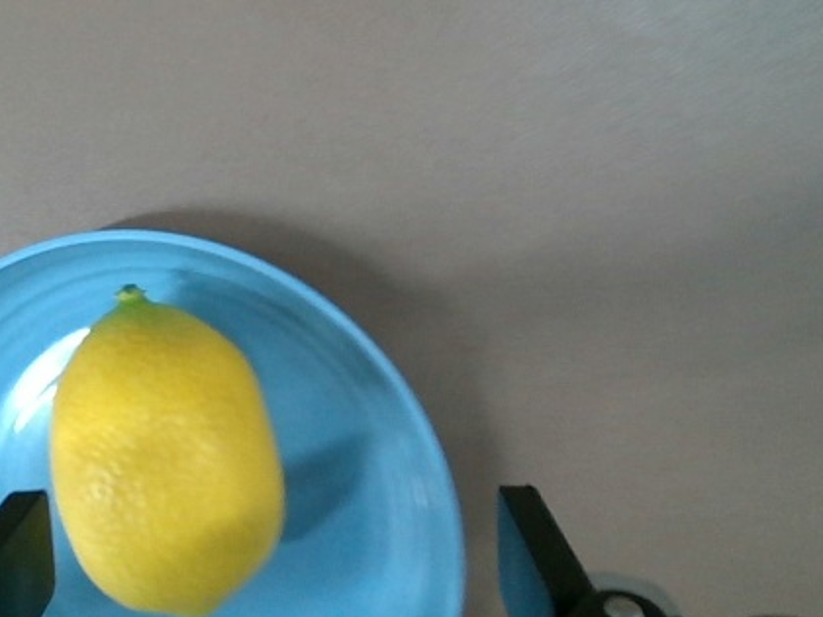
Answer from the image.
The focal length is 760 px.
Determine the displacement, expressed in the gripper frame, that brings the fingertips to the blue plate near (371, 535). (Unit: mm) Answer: right by 25 mm, down by 42 mm, forward by 59 mm
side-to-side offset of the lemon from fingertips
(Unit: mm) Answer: left by 28 mm
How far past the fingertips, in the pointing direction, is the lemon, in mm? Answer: 25 mm
